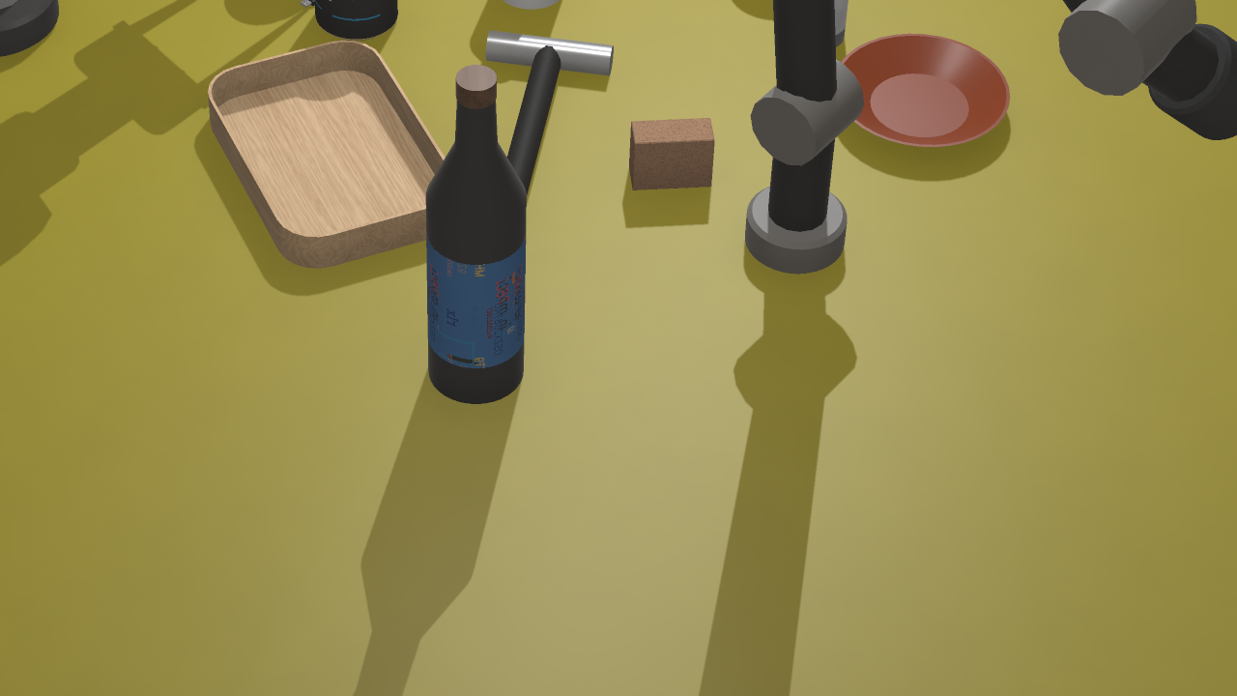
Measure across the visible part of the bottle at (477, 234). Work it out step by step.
Real size ≈ 7.4 cm
Endpoints: (426, 234), (525, 234)
Apparent size = 525 − 426 = 99 px
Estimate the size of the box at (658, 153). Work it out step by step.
Real size ≈ 7.1 cm
Endpoints: (629, 155), (713, 152)
Apparent size = √((713 − 629)² + (155 − 152)²) = 84 px
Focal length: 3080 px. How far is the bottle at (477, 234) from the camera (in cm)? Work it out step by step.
Distance from the camera = focal length × real size ÷ apparent size = 3080 × 7.4 ÷ 99 = 230.2 cm
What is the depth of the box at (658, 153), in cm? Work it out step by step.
Distance from the camera = focal length × real size ÷ apparent size = 3080 × 7.1 ÷ 84 = 260.3 cm
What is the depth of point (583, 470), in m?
2.379
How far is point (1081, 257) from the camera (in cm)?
257.2
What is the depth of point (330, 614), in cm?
226.7
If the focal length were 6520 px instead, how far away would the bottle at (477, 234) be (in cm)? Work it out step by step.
Distance from the camera = focal length × real size ÷ apparent size = 6520 × 7.4 ÷ 99 = 487.4 cm
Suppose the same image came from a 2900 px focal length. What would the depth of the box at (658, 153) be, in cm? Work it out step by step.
Distance from the camera = focal length × real size ÷ apparent size = 2900 × 7.1 ÷ 84 = 245.1 cm
